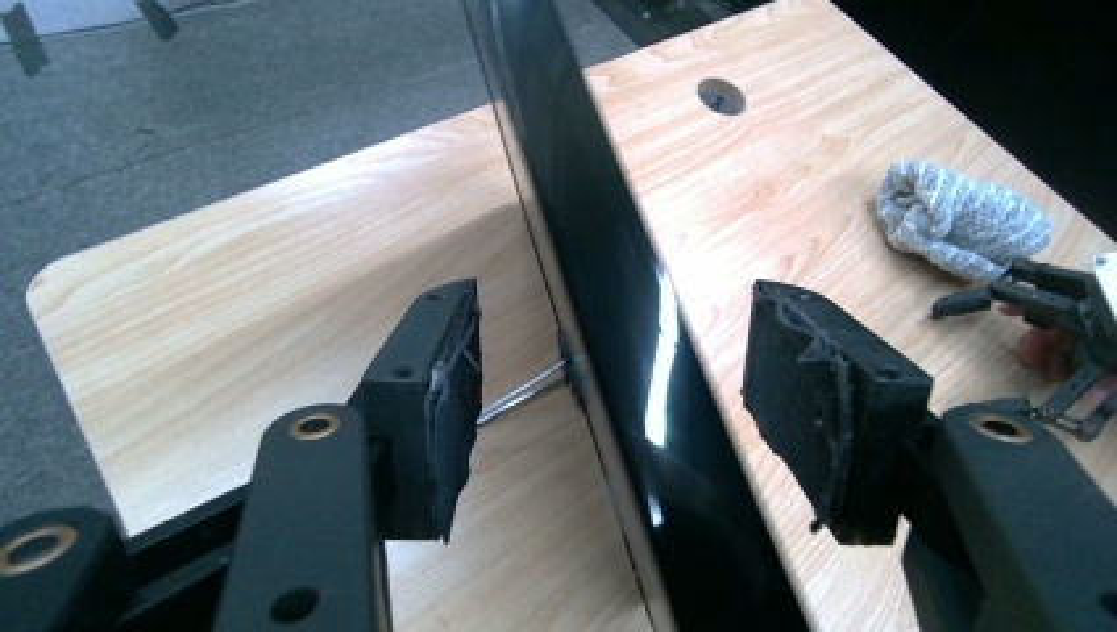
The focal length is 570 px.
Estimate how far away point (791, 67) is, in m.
0.587
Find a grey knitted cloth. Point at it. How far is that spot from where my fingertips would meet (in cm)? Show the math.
Where the fingertips would meet: pixel (609, 326), depth ≈ 11.2 cm
Grey knitted cloth: pixel (960, 219), depth ≈ 45.5 cm
Ahead = object depth − fingertip depth = 45.5 − 11.2 = 34.3 cm
Right of the fingertips ≈ 31.2 cm
Down from the fingertips ≈ -7.9 cm
Straight-line distance = √(ahead² + right² + down²) = √(34.3² + 31.2² + (-7.9)²) = 47.0 cm
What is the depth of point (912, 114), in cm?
59.1
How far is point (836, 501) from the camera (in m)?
0.078
